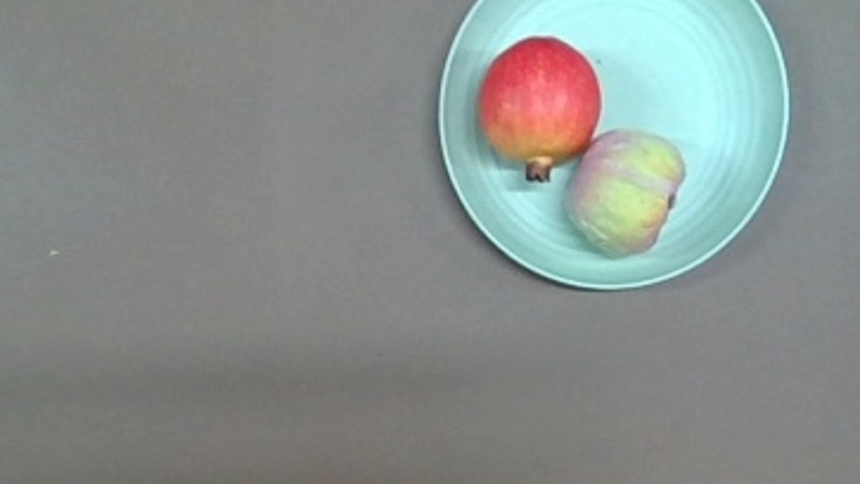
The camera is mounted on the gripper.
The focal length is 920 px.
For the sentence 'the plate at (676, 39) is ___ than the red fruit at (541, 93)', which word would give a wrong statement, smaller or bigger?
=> Smaller.
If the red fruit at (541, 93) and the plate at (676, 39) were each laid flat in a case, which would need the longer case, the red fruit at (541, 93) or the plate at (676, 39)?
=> The plate.
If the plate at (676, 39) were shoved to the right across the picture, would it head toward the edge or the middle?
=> The edge.
